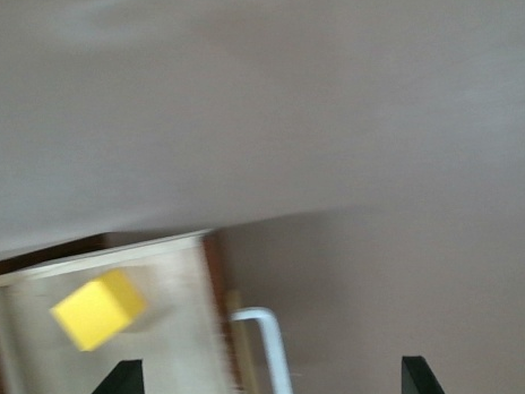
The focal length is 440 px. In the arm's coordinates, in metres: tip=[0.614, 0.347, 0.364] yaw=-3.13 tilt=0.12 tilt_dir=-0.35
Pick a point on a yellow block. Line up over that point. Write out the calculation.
Yellow block: pixel (108, 303)
Going straight down, the gripper lands at: (325, 234)
Gap right in the image ≈ -0.181 m
Gap up in the image ≈ -0.039 m
Image right, in the arm's axes = (cos(yaw), sin(yaw)) = (cos(-3.13), sin(-3.13)) = (-1.000, -0.012)
Image up, in the arm's axes = (-sin(yaw), cos(yaw)) = (0.012, -1.000)
Move = gap right × image right + gap up × image up = -0.181 × (-1.000, -0.012) + (-0.039) × (0.012, -1.000) = (0.181, 0.041) m
Goal = tip + move = (0.614, 0.347) + (0.181, 0.041) = (0.795, 0.388) m
Distance to move = √(0.181² + 0.041²) = 0.186 m
Lined up already (within 0.02 m)? 0.186 ≥ 0.02, so no
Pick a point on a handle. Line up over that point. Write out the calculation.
Handle: pixel (266, 318)
Going straight down, the gripper lands at: (325, 234)
Gap right in the image ≈ -0.048 m
Gap up in the image ≈ -0.058 m
Image right, in the arm's axes = (cos(yaw), sin(yaw)) = (cos(-3.13), sin(-3.13)) = (-1.000, -0.012)
Image up, in the arm's axes = (-sin(yaw), cos(yaw)) = (0.012, -1.000)
Move = gap right × image right + gap up × image up = -0.048 × (-1.000, -0.012) + (-0.058) × (0.012, -1.000) = (0.047, 0.059) m
Goal = tip + move = (0.614, 0.347) + (0.047, 0.059) = (0.661, 0.406) m
Distance to move = √(0.047² + 0.059²) = 0.075 m
Lined up already (within 0.02 m)? 0.075 ≥ 0.02, so no
